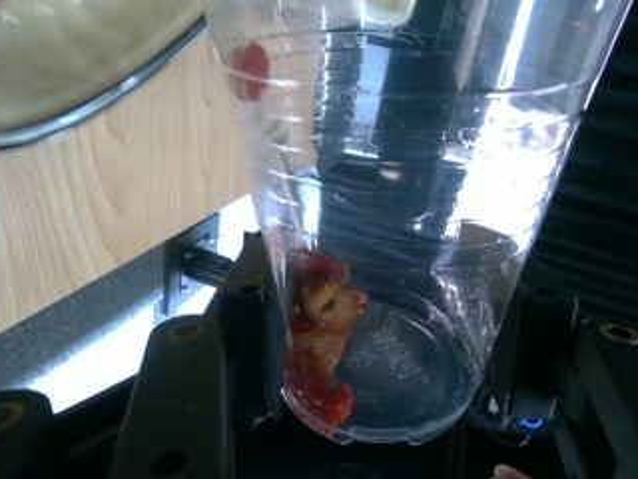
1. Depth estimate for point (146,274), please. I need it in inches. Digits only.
52.2
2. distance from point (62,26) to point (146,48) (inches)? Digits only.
0.7
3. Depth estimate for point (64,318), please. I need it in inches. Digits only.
42.3
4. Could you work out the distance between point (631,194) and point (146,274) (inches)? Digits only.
78.4
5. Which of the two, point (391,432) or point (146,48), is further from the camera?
point (146,48)
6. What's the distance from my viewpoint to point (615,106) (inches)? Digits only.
69.5
